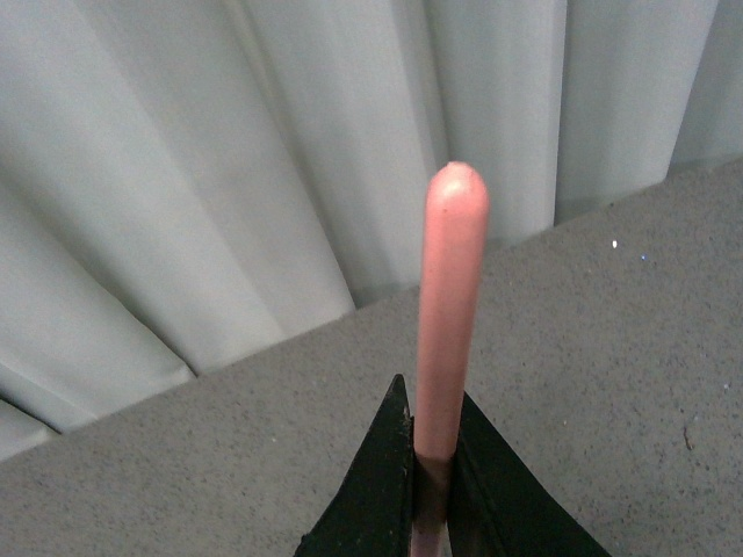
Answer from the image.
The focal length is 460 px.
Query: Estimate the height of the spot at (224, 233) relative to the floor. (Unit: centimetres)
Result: 14.4 cm
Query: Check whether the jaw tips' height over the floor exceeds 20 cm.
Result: yes
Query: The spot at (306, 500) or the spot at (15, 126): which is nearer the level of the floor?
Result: the spot at (306, 500)
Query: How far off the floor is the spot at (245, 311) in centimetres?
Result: 5.1 cm
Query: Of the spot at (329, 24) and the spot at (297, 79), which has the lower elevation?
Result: the spot at (297, 79)
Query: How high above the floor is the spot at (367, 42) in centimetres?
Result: 22.8 cm
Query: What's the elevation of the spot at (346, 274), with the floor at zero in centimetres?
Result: 2.1 cm
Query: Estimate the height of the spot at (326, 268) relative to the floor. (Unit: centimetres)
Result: 5.7 cm
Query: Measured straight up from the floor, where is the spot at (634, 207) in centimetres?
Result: 0.0 cm
